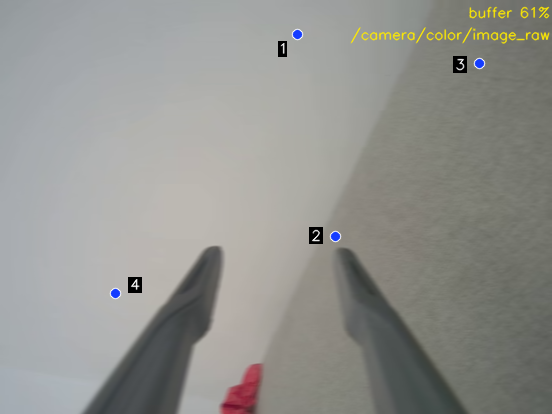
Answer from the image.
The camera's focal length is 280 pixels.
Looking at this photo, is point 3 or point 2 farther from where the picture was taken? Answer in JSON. {"answer": "point 2"}
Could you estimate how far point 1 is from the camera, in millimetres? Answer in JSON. {"answer_mm": 491}
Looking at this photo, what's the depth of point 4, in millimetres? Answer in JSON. {"answer_mm": 709}
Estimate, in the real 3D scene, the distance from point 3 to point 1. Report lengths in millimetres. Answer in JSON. {"answer_mm": 358}
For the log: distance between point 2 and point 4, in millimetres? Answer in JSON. {"answer_mm": 605}
